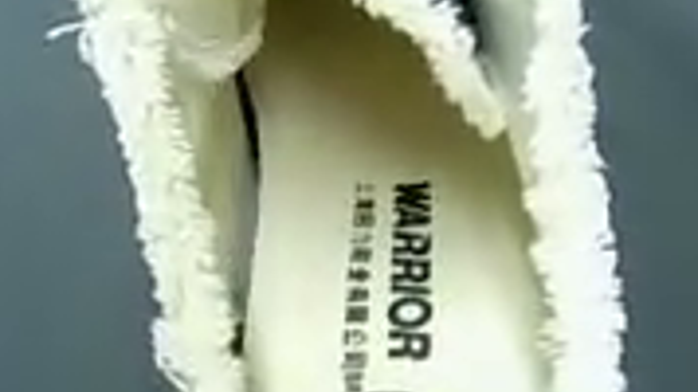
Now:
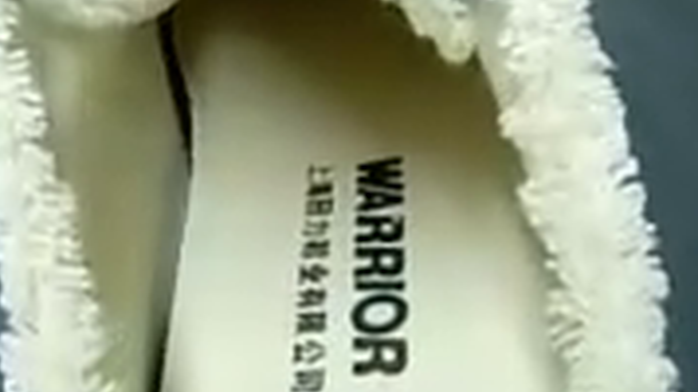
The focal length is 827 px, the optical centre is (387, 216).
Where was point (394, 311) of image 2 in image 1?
[421, 311]
